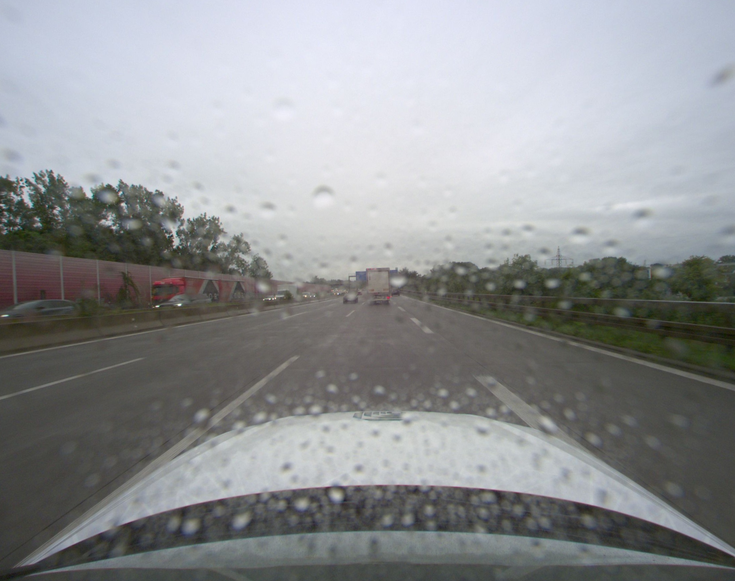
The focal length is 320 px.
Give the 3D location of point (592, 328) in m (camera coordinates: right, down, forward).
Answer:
(6.71, 1.10, 9.44)

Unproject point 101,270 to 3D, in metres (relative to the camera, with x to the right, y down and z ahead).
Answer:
(-29.71, -2.15, 37.01)

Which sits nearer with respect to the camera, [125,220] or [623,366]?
[623,366]

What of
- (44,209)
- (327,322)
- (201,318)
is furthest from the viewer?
(44,209)

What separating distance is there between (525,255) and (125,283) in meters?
44.6

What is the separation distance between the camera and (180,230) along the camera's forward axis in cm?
7762

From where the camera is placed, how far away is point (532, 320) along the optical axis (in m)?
12.1

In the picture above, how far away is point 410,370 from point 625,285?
25.4 meters

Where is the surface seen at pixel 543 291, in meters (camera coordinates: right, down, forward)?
(12.80, 0.08, 23.11)

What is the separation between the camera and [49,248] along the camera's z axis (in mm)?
32355

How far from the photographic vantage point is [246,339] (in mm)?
10937

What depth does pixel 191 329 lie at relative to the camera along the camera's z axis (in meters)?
14.8

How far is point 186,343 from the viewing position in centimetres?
1049

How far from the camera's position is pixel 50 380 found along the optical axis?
20.2 ft

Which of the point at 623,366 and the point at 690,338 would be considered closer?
the point at 623,366

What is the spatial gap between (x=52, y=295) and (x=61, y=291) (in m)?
0.91

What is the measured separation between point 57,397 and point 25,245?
132ft

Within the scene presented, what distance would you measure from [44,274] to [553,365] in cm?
4171

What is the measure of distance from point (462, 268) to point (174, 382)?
241ft

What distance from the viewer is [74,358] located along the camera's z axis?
8.44m

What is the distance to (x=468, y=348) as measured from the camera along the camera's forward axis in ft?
26.7

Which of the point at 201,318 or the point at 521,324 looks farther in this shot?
the point at 201,318

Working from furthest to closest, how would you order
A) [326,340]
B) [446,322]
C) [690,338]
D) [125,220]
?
[125,220] > [446,322] > [326,340] > [690,338]
